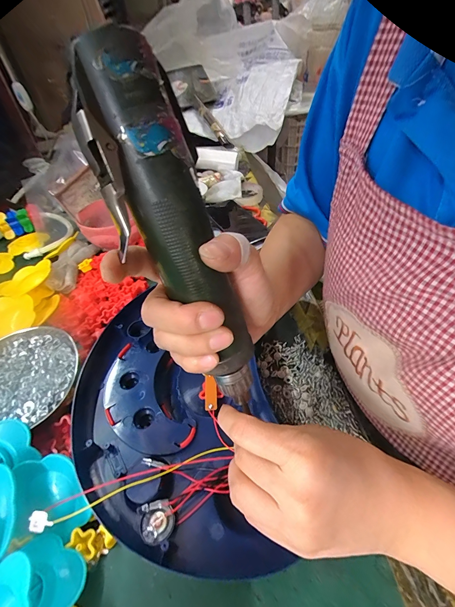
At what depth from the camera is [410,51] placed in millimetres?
158

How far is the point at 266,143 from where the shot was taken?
79.6 centimetres

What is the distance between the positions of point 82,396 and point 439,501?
30.8 centimetres

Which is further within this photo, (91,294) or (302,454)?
(91,294)

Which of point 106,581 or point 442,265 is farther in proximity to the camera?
point 106,581

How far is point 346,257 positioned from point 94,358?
0.927 ft

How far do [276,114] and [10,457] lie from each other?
91.8 centimetres

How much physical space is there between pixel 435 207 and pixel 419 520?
18.0cm

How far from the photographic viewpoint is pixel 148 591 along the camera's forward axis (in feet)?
0.744

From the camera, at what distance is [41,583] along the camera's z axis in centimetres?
21.6

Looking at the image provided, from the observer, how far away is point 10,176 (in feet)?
2.141

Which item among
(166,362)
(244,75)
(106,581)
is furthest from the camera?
(244,75)

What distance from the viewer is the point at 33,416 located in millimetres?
279

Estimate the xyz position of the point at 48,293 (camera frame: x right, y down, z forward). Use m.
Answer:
(-0.271, -0.015, 0.433)

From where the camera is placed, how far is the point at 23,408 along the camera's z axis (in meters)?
0.286

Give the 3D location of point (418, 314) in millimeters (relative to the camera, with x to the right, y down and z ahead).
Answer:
(117, 7, 175)

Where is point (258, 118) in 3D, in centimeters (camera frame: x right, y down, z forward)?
(8.6, -50.8, 78.5)

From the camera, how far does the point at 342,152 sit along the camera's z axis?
23.5cm

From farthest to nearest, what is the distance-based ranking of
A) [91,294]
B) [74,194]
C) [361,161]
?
[74,194] → [91,294] → [361,161]

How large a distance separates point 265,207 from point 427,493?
0.579 m

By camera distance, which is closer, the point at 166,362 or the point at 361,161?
the point at 361,161

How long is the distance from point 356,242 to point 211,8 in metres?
1.129

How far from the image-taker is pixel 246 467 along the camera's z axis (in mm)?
179
